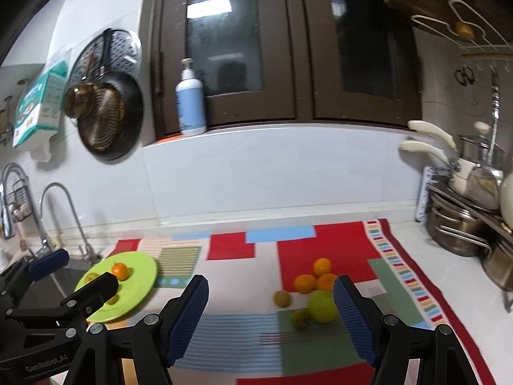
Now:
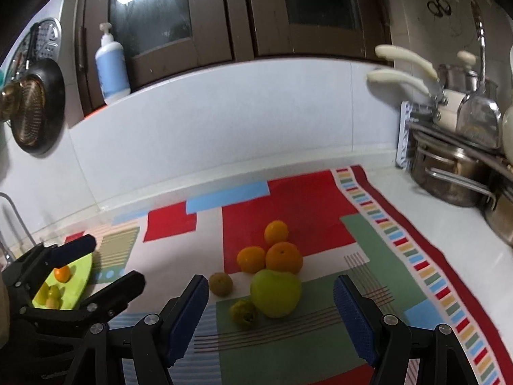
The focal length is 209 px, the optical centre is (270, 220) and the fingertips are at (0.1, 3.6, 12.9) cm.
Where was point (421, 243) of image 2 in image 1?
[426, 283]
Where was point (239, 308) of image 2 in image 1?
[299, 315]
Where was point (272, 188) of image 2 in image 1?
[317, 231]
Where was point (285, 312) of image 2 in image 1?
[329, 319]
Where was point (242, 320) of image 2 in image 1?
[301, 323]
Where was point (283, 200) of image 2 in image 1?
[325, 242]
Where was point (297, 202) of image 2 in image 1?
[336, 245]
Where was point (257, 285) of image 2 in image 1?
[314, 299]
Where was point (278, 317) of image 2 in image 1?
[325, 323]
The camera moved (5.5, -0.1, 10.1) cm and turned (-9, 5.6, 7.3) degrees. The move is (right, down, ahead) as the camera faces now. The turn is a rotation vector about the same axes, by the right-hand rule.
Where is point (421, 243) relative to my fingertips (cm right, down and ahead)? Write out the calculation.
Match in image 1: (426, 283)
Lens distortion: too large to triangulate
Depth by eye ~ 24.1 cm
Right of the camera ~ 21.6 cm
Down from the camera ~ 3.3 cm
From the fingertips = (right, down, depth) - fingertips = (21.6, 3.3, 24.1) - (0.1, 3.6, 12.9) = (21.5, -0.3, 11.2) cm
Between the fingers? no
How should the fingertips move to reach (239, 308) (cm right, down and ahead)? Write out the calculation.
Match in image 1: (299, 315)
Lens distortion: too large to triangulate
Depth by eye ~ 18.3 cm
Right of the camera ~ -3.0 cm
Down from the camera ~ 8.3 cm
From the fingertips = (right, down, depth) - fingertips = (-3.0, 8.3, 18.3) - (0.1, 3.6, 12.9) = (-3.1, 4.7, 5.4) cm
Between the fingers? no
